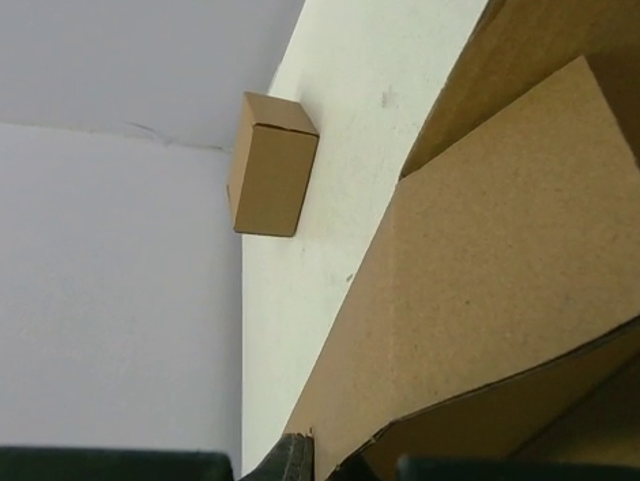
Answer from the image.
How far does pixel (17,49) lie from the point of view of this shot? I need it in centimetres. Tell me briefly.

I'd estimate 68.3 centimeters.

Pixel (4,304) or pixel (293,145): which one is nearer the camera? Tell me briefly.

Pretty sure it's pixel (293,145).

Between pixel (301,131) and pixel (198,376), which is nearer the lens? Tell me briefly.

Pixel (301,131) is in front.

